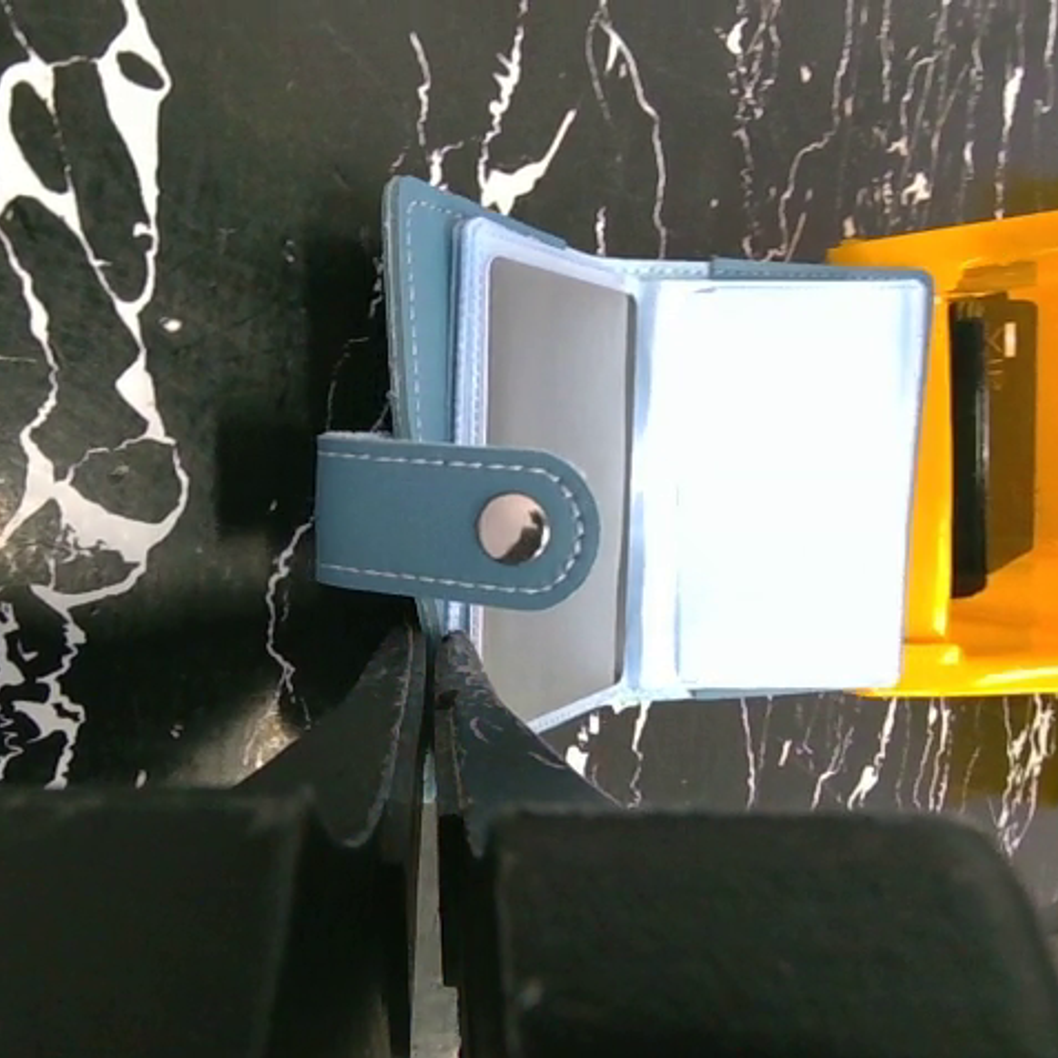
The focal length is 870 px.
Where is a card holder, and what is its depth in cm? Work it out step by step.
Location: (704, 422)
Edges: (580, 709), (663, 262)
Size in the image = √((663 − 580)² + (709 − 262)²) = 455 px
Physical size ≈ 9.5 cm
Distance = focal length × physical size ÷ size in the image = 870 × 9.5 ÷ 455 = 18.2 cm
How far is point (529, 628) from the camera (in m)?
0.159
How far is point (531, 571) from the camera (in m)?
0.119
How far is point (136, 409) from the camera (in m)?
0.133
